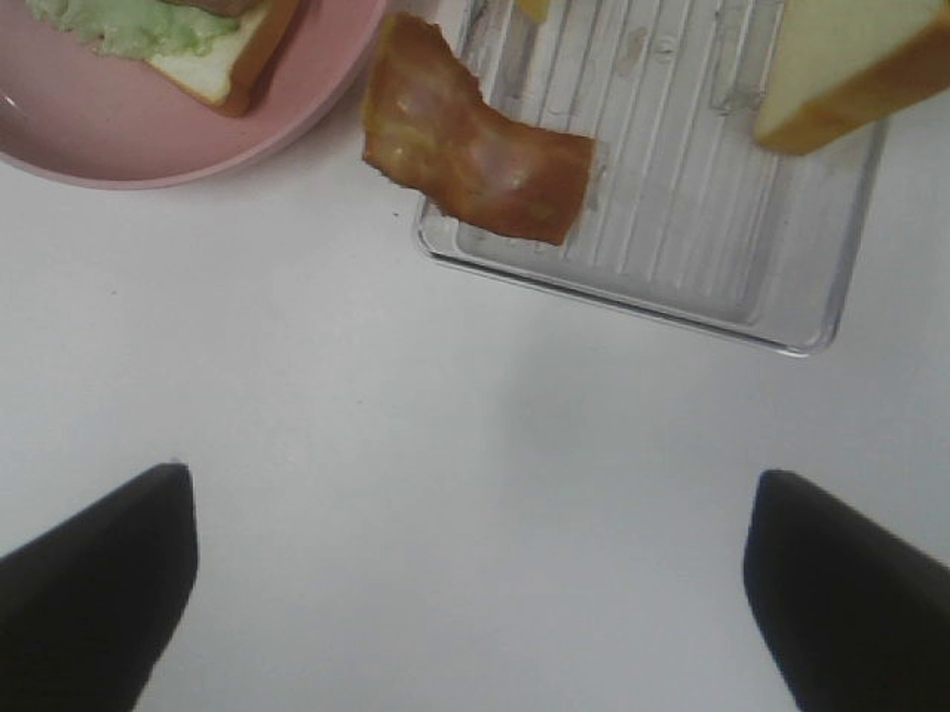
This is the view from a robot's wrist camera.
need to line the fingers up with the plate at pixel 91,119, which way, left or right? Left
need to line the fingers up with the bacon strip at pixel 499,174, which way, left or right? Right
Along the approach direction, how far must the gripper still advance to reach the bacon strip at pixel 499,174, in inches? Approx. 6.9 in
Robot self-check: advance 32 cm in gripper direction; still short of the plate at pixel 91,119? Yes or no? No
